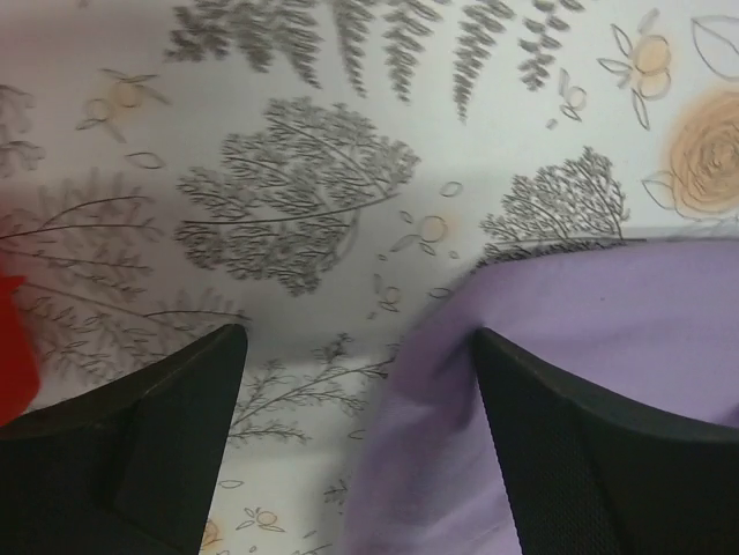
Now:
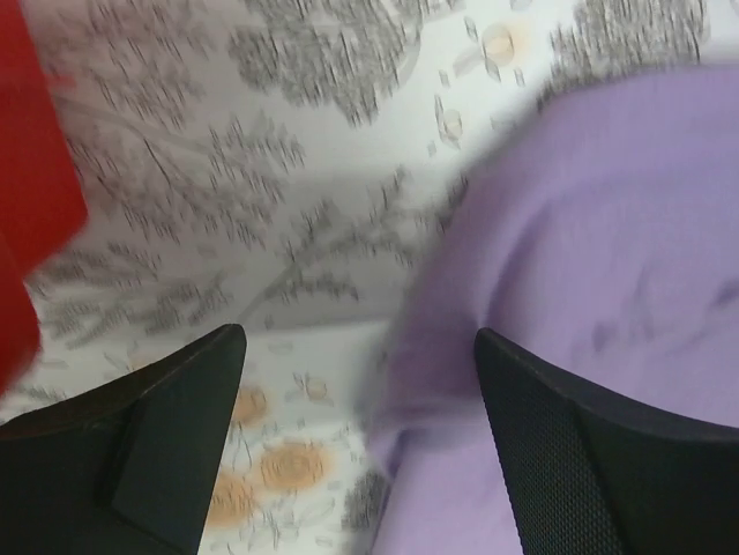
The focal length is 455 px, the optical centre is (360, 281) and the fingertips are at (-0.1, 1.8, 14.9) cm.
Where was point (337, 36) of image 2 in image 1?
[280, 226]
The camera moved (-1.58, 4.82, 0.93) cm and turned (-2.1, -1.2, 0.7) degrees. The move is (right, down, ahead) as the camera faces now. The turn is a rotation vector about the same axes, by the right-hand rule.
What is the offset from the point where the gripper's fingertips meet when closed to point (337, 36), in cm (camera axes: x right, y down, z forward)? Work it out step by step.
Same point in image 1: (280, 226)
Lens distortion: small
Without the rotation = (280, 226) rotated by (2.1, 1.2, -0.7) degrees = (289, 210)
Disparity in y = 210 − 36 = 174 px
Pixels from centre = 210 − 281 = -71 px
Depth = (focal length × move down − pixels from centre × move ahead) ÷ disparity = (455 × 4.82 − (-71) × 0.93) ÷ 174 = (2193.1 − (-66.03)) ÷ 174 = 2259.13 ÷ 174 = 13.0 cm
Right of the camera = (x − centre x) × depth ÷ focal length = (337 − 360) × 13.0 ÷ 455 = -0.7 cm
Down from the camera = (y − centre y) × depth ÷ focal length = (36 − 281) × 13.0 ÷ 455 = -7.0 cm
Offset = (right, down, depth) − fingertips = (-0.7, -7.0, 13.0) − (-0.1, 1.8, 14.9) = (-0.6, -8.8, -1.9) cm
Between the fingers? no
